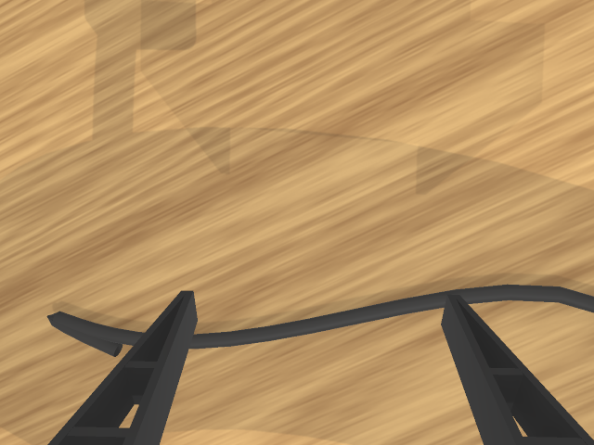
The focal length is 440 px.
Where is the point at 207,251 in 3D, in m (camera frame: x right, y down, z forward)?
(-0.038, 0.012, 0.188)

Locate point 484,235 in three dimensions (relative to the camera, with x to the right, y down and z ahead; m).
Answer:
(0.074, 0.005, 0.173)

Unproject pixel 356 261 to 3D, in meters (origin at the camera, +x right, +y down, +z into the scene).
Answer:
(0.024, 0.016, 0.179)

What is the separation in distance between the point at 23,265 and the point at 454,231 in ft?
0.61

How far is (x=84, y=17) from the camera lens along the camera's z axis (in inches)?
7.84

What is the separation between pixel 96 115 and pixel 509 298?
18.7cm

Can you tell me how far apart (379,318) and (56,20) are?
0.19 metres

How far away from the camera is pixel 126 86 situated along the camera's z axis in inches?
7.69

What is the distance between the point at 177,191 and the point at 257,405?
0.10 meters

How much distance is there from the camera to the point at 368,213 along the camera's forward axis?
0.589 feet

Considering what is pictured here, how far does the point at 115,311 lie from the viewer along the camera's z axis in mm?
192

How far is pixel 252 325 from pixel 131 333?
0.05m

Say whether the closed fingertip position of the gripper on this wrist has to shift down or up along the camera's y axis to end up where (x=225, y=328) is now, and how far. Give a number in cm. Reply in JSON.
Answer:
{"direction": "down", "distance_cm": 1.9}

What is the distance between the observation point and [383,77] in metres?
0.18

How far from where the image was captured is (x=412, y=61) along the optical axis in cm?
17.9

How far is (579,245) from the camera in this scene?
16.9 centimetres

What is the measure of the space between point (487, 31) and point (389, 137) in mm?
57

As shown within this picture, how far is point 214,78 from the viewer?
190 mm

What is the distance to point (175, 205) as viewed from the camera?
0.19 m

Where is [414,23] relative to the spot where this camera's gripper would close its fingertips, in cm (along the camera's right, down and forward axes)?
(4.1, -10.6, 4.9)

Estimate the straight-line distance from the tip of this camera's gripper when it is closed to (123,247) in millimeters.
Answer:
104

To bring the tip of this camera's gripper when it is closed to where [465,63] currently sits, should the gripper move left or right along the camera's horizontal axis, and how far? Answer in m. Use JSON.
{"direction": "right", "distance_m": 0.061}
